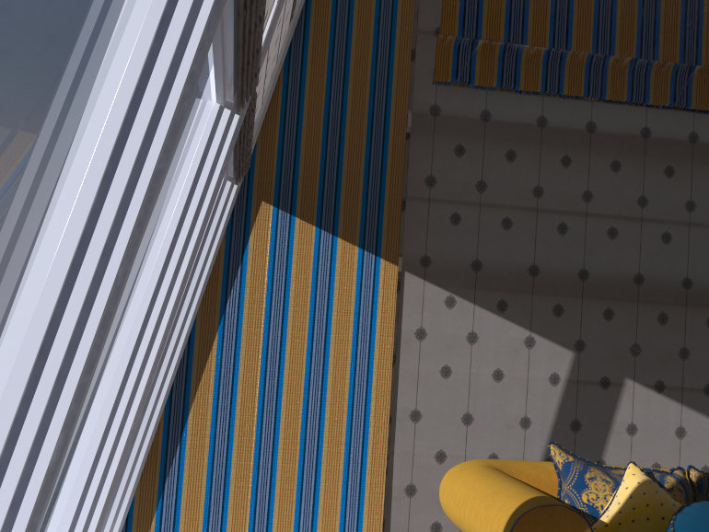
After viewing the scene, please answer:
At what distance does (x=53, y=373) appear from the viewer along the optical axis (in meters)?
1.53

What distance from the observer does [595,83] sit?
4.99 m

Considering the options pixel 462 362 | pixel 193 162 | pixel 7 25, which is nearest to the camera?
pixel 193 162

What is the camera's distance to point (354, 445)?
4.62 metres

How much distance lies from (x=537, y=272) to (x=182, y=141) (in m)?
16.8

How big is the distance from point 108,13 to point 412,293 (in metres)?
20.1

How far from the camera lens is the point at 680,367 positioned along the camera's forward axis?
498 cm

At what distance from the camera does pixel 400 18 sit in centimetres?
489

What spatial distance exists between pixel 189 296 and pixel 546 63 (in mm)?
2521

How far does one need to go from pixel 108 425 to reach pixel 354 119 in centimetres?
250

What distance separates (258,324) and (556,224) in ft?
6.17

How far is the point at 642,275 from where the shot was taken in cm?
500

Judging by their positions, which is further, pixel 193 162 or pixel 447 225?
pixel 447 225

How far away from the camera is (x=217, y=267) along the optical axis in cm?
460

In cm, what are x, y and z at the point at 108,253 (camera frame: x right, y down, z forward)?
(-48, -2, 157)

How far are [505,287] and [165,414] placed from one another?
6.88 feet

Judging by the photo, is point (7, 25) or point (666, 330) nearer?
point (666, 330)

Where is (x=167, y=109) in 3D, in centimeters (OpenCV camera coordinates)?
(-37, -31, 162)

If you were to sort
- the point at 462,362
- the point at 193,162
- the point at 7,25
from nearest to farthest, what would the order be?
the point at 193,162 → the point at 462,362 → the point at 7,25

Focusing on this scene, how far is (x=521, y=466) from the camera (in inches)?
137

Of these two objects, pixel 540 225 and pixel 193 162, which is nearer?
pixel 193 162

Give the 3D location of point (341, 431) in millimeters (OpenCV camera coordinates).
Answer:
(-76, 941, 4616)

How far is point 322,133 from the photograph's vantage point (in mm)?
4759
